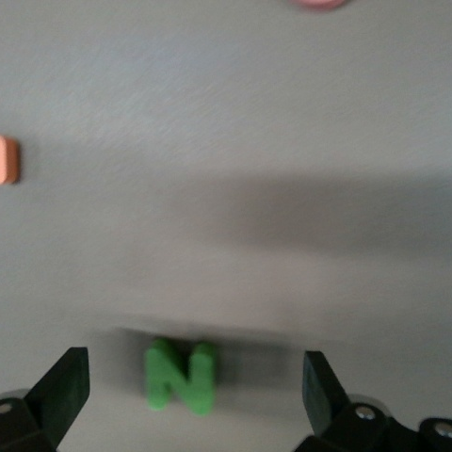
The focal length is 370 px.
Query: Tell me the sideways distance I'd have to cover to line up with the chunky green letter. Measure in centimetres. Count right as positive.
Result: -1.4
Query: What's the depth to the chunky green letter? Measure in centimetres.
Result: 16.2
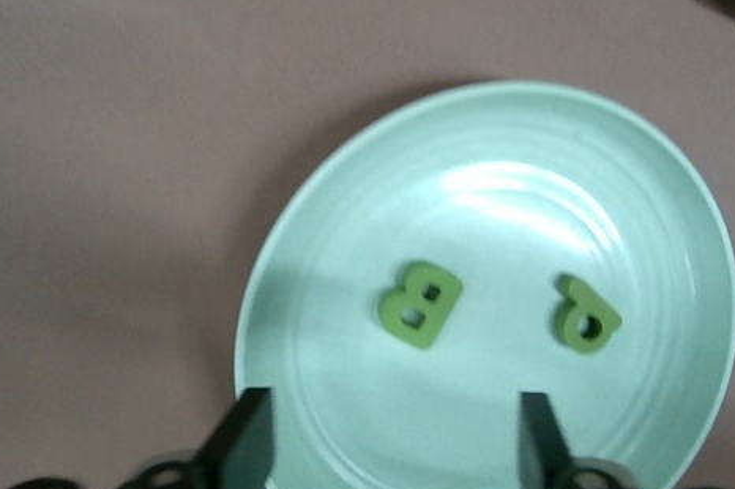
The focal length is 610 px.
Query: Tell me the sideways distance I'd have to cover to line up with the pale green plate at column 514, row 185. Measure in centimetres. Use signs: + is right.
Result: 4.1
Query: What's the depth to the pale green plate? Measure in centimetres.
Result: 23.7
